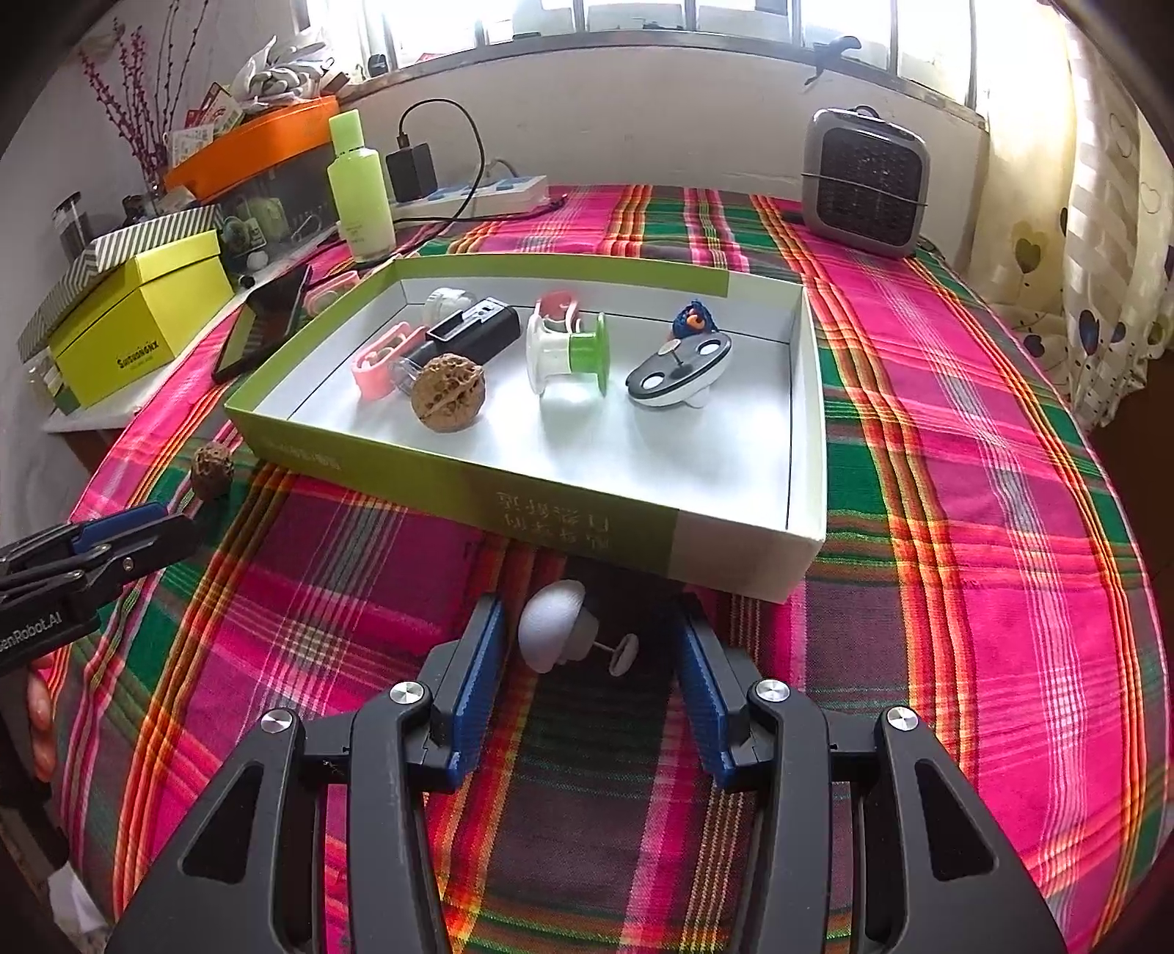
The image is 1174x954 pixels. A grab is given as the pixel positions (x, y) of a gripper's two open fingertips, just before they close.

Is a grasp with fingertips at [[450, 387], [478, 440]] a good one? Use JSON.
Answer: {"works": true}

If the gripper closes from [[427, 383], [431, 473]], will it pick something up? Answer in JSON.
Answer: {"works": false, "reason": "blocked"}

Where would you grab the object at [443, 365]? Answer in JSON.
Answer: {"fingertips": [[421, 448], [489, 385]]}

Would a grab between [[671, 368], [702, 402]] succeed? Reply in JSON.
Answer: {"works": false, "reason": "too_narrow"}

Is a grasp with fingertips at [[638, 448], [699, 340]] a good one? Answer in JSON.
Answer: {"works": true}

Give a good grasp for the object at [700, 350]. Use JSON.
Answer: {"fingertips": [[647, 350], [729, 427]]}

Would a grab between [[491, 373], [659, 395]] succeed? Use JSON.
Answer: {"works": true}

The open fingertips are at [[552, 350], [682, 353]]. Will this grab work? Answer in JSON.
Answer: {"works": false, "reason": "blocked"}

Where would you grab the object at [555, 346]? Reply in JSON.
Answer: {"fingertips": [[518, 380], [627, 382]]}

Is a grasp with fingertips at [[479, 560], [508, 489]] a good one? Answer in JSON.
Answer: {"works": true}

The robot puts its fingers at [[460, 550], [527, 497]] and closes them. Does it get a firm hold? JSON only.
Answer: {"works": false, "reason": "off_balance"}

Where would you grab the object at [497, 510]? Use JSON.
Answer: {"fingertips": [[756, 386], [839, 412]]}

